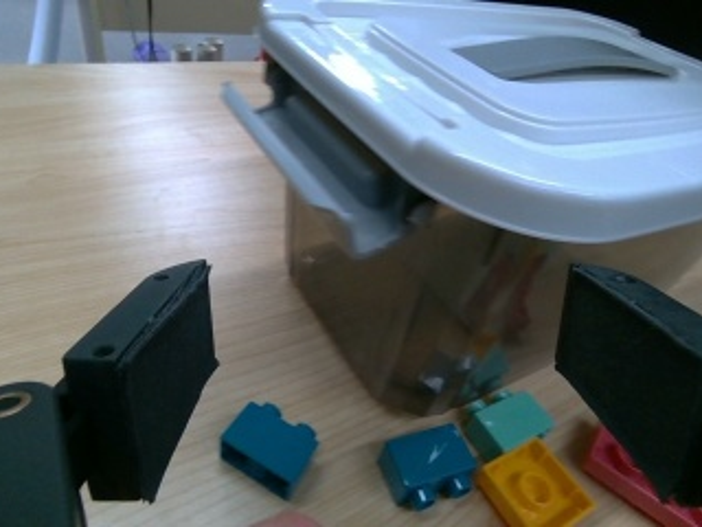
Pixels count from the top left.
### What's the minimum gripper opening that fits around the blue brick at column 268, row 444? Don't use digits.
Three centimetres.

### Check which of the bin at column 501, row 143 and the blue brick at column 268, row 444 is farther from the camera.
The blue brick.

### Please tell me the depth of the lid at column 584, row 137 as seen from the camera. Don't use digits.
Fourteen centimetres.

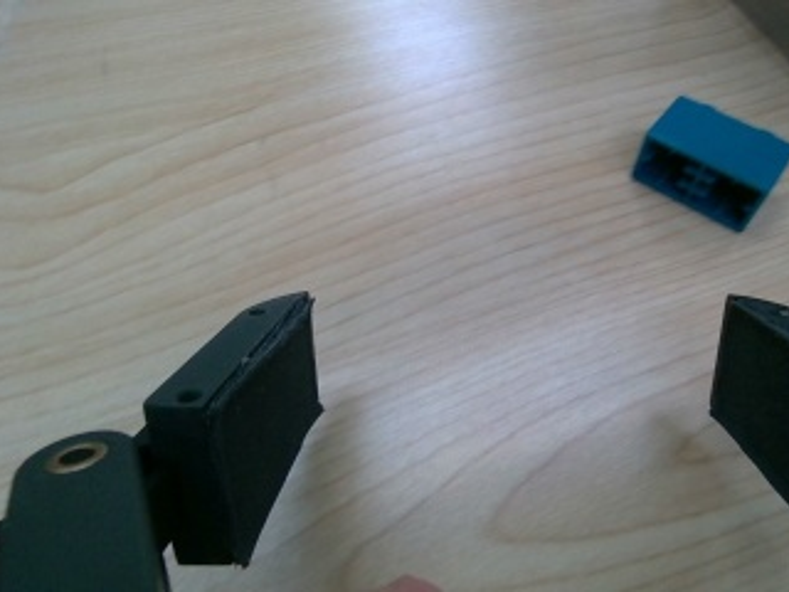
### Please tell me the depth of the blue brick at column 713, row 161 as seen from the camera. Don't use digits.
Thirteen centimetres.

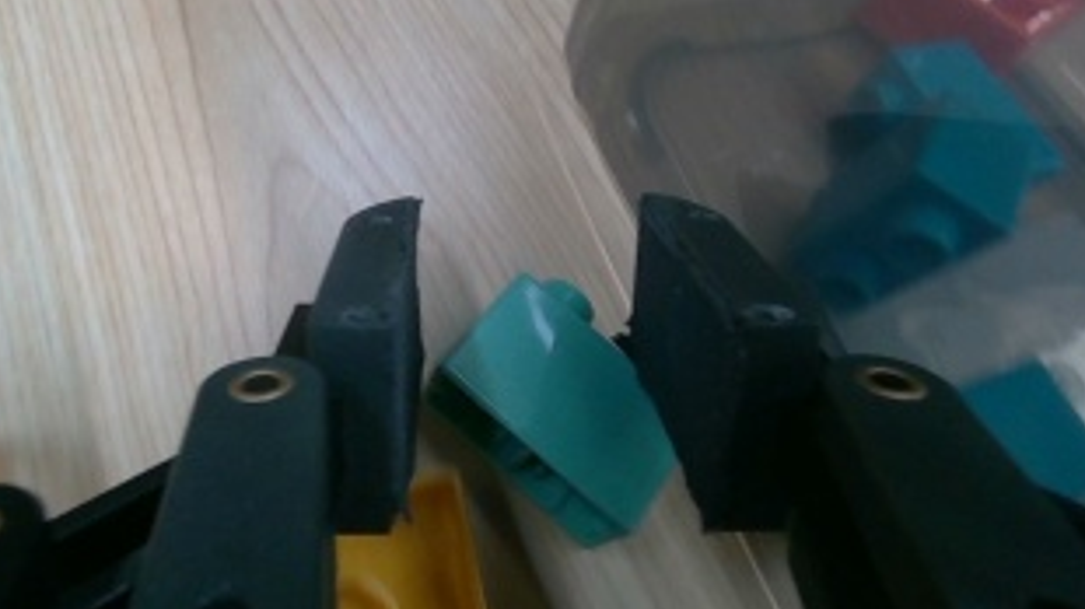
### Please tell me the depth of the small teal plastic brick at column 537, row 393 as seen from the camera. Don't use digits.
Nine centimetres.

